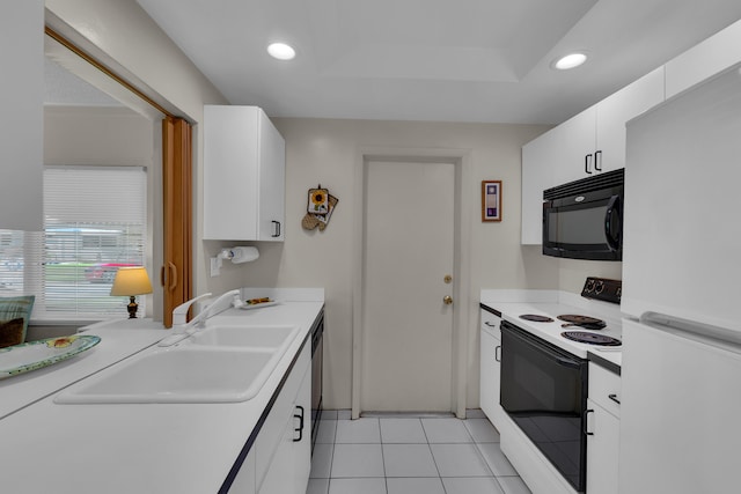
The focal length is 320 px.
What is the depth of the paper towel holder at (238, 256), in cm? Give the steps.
Endpoints: (216, 256), (259, 253)
Physical size: about 27.4 cm
Apparent size = sqrt((259 - 216)^2 + (256 - 253)^2) = 43 px
Distance = focal length * physical size / apparent size = 320 * 27.4 / 43 = 203.9 cm
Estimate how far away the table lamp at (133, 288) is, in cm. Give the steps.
Endpoints: (131, 266), (131, 318)
Physical size: about 21.9 cm
Apparent size = 318 - 266 = 52 px
Distance = focal length * physical size / apparent size = 320 * 21.9 / 52 = 134.8 cm
